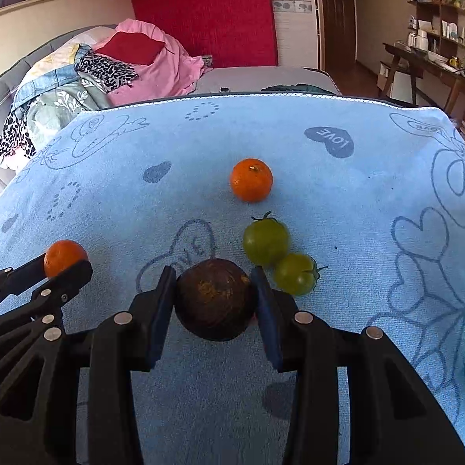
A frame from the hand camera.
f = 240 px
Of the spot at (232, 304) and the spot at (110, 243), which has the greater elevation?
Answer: spot at (232, 304)
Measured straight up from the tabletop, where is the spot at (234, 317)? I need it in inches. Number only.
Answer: 2.4
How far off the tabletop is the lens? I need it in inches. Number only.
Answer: 6.4
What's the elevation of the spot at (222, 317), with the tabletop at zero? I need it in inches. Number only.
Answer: 2.5
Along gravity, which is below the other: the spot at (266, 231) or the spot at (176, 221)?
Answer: spot at (176, 221)
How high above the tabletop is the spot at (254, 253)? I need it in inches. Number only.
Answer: 0.6
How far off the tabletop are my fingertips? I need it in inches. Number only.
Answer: 1.7
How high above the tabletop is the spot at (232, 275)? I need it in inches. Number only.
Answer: 2.5
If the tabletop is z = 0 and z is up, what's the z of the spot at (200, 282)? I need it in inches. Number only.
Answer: 2.5
